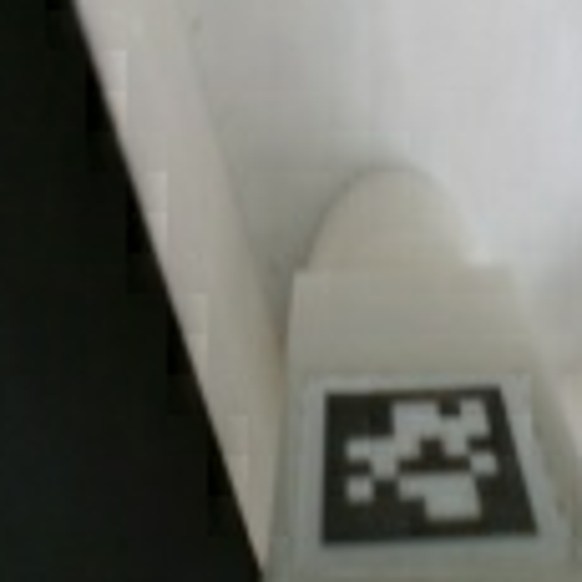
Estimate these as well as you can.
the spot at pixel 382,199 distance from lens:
13.4 cm
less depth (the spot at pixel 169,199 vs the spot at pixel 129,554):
The spot at pixel 169,199
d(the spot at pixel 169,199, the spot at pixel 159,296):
3.3 cm
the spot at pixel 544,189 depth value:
13.7 cm
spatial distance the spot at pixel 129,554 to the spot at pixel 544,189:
8.6 cm
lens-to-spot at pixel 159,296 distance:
14.6 cm
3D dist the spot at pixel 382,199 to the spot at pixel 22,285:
6.4 cm
